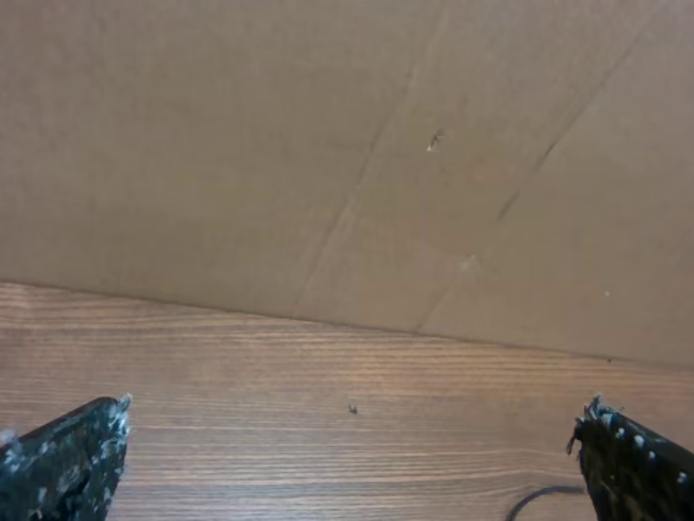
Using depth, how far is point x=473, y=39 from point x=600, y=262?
Close to 29.8 cm.
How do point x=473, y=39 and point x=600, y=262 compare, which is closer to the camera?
It's point x=473, y=39.
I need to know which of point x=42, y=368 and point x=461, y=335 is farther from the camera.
The farther one is point x=461, y=335.
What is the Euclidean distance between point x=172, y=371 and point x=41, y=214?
Just about 16.1 cm.
